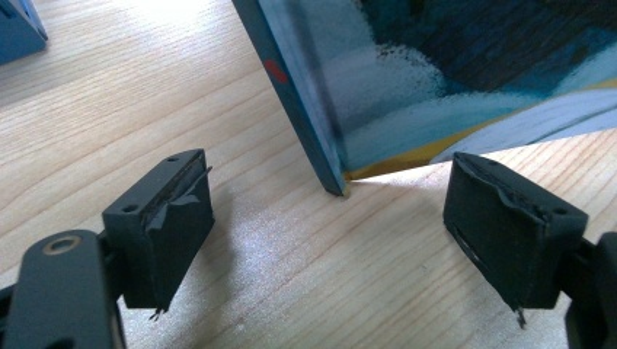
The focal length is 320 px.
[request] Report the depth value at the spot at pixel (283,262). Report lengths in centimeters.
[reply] Approximately 9.9 cm
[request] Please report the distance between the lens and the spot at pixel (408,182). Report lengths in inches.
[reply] Approximately 4.4 in
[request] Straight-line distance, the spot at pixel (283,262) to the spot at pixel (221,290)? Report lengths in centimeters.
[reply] Approximately 2.0 cm
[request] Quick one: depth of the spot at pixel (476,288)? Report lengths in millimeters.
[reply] Approximately 97 mm
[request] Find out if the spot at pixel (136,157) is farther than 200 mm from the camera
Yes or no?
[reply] No
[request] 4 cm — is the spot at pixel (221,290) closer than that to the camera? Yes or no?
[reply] No
